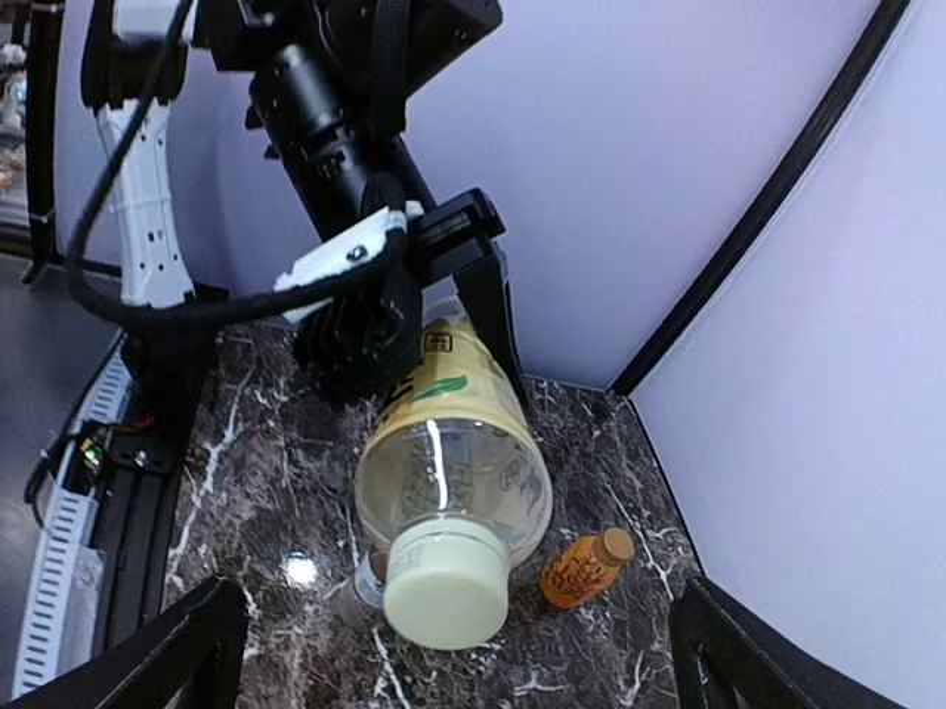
The sideways direction that takes the gripper toward the orange bottle is right.
toward the cap located at (448, 569), the camera-relative depth direction for the orange bottle: closer
